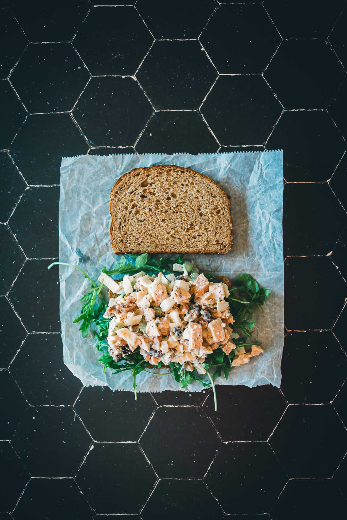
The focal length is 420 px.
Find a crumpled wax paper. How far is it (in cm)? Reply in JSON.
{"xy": [244, 252], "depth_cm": 45.1}
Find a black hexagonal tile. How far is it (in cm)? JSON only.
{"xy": [245, 478], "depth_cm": 47.2}
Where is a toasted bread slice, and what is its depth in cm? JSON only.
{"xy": [169, 213], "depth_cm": 43.7}
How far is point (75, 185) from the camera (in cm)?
45.6
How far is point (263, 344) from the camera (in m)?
0.452
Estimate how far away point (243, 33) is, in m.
0.461
